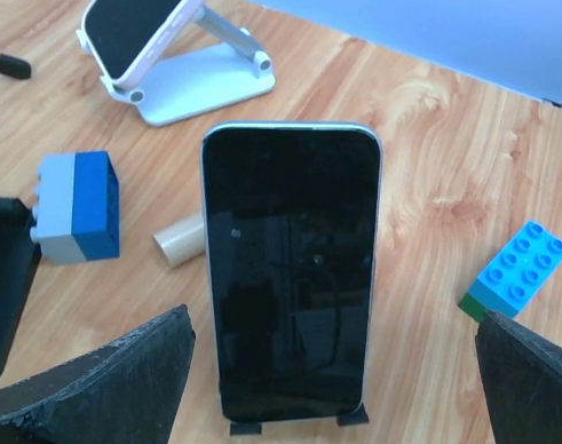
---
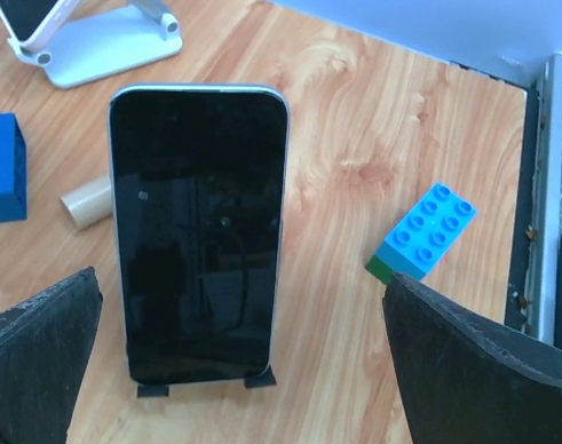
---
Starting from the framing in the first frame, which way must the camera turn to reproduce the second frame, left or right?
right
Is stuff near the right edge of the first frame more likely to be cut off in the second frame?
no
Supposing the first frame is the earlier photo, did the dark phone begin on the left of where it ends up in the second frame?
no
